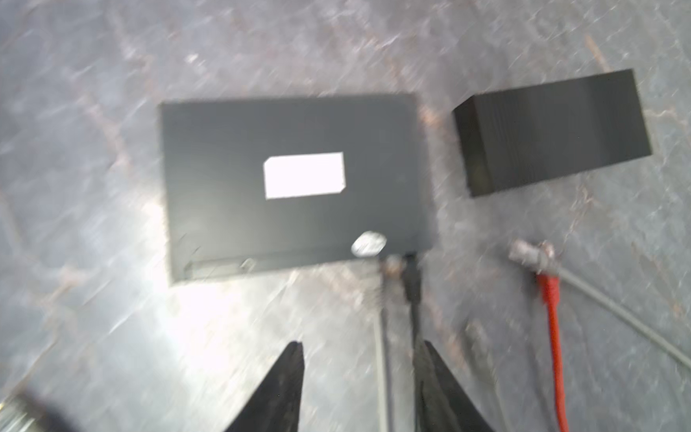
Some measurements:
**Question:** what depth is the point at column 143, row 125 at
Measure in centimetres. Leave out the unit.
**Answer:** 18.1

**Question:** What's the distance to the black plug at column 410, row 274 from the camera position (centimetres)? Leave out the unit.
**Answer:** 17.8

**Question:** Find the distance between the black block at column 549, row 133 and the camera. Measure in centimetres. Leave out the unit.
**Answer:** 18.1

